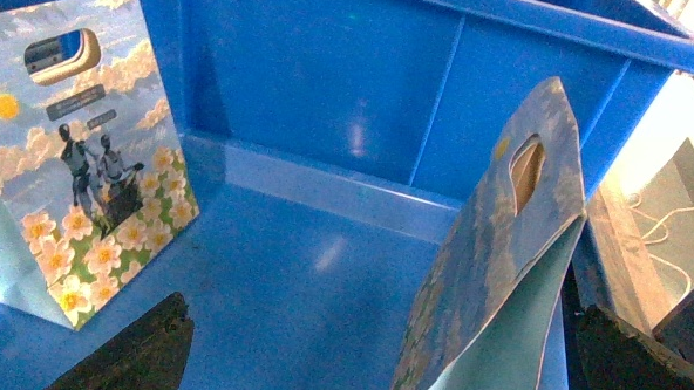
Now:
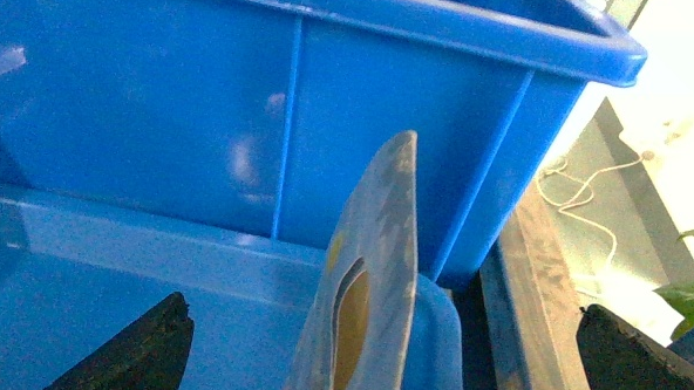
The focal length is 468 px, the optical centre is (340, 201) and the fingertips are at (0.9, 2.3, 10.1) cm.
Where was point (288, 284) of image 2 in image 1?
[419, 219]
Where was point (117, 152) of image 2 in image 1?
[302, 111]
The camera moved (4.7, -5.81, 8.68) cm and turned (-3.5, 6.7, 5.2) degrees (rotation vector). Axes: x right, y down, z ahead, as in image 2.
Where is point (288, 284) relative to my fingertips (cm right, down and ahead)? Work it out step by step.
Same point in image 1: (419, 219)
Lens distortion: small
Without the rotation = (419, 219) rotated by (3.5, -6.7, -5.2) degrees = (364, 186)
Shift in y = 186 − 284 = -98 px
Pixels from centre = 186 − 201 = -15 px
Depth = (focal length × move down − pixels from centre × move ahead) ÷ shift = (468 × (-5.81) − (-15) × 8.68) ÷ (-98) = (-2719.08 − (-130.2)) ÷ (-98) = -2588.88 ÷ (-98) = 26.4 cm
Right of the camera = (x − centre x) × depth ÷ focal length = (288 − 340) × 26.4 ÷ 468 = -2.9 cm
Down from the camera = (y − centre y) × depth ÷ focal length = (284 − 201) × 26.4 ÷ 468 = 4.7 cm
Offset = (right, down, depth) − fingertips = (-2.9, 4.7, 26.4) − (0.9, 2.3, 10.1) = (-3.8, 2.4, 16.3) cm
Would closing now pinch that exact spot? no
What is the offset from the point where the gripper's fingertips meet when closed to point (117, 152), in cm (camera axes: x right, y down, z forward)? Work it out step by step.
Same point in image 1: (302, 111)
Lens distortion: small
Without the rotation = (302, 111) rotated by (3.5, -6.7, -5.2) degrees = (236, 86)
Shift in x = 236 − 117 = 119 px
Pixels from centre = 236 − 340 = -104 px
Depth = (focal length × move right − pixels from centre × move ahead) ÷ shift = (468 × 4.7 − (-104) × 8.68) ÷ 119 = (2199.6 − (-902.72)) ÷ 119 = 3102.32 ÷ 119 = 26.1 cm
Right of the camera = (x − centre x) × depth ÷ focal length = (117 − 340) × 26.1 ÷ 468 = -12.4 cm
Down from the camera = (y − centre y) × depth ÷ focal length = (152 − 201) × 26.1 ÷ 468 = -2.7 cm
Offset = (right, down, depth) − fingertips = (-12.4, -2.7, 26.1) − (0.9, 2.3, 10.1) = (-13.3, -5.0, 16.0) cm
Would closing now pinch that exact spot? no
